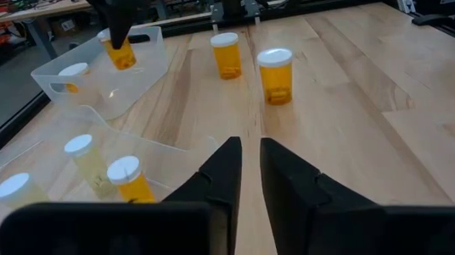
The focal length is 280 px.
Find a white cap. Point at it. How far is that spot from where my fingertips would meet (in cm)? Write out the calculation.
Where the fingertips would meet: pixel (255, 153), depth ≈ 11.0 cm
White cap: pixel (275, 57), depth ≈ 35.3 cm
Ahead = object depth - fingertip depth = 35.3 - 11.0 = 24.3 cm
Right of the fingertips ≈ 4.9 cm
Down from the fingertips ≈ -8.1 cm
Straight-line distance = √(ahead² + right² + down²) = √(24.3² + 4.9² + (-8.1)²) = 26.1 cm
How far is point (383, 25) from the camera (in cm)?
54.9
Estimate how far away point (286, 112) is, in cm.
36.2
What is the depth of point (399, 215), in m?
0.04
